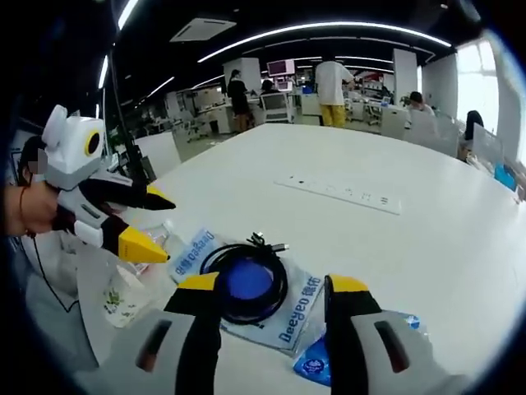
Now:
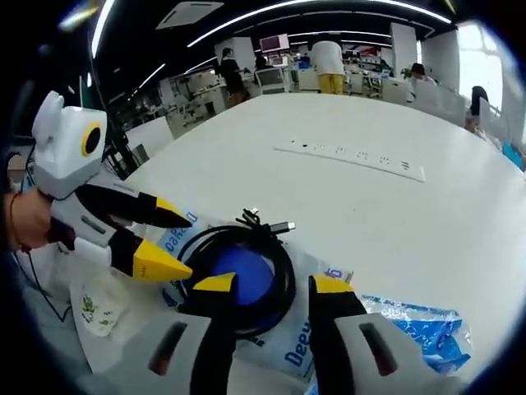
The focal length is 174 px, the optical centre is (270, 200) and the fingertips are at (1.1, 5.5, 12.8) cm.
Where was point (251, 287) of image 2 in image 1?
[254, 287]
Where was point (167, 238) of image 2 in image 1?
[190, 250]
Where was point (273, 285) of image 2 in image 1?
[271, 287]
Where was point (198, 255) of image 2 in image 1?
[216, 264]
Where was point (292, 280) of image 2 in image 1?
[285, 284]
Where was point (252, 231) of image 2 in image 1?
[258, 249]
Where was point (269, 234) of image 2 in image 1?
[271, 251]
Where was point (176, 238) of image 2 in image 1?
[197, 250]
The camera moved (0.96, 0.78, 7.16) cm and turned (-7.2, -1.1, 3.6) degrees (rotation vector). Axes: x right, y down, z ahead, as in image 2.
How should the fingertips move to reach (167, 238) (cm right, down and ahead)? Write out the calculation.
In image 1: (190, 250)
Lens distortion: too large to triangulate
Depth ≈ 18.6 cm
Right of the camera ≈ -12.9 cm
Down from the camera ≈ 4.7 cm
Offset = (right, down, depth) - fingertips = (-12.9, 4.7, 18.6) - (1.1, 5.5, 12.8) = (-14.0, -0.8, 5.8) cm
Between the fingers? no
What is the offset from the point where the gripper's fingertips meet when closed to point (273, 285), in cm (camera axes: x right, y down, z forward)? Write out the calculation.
In image 1: (271, 287)
Lens distortion: too large to triangulate
Depth ≈ 13.5 cm
Right of the camera ≈ 0.2 cm
Down from the camera ≈ 7.2 cm
Offset = (right, down, depth) - fingertips = (0.2, 7.2, 13.5) - (1.1, 5.5, 12.8) = (-0.9, 1.7, 0.7) cm
Between the fingers? maybe
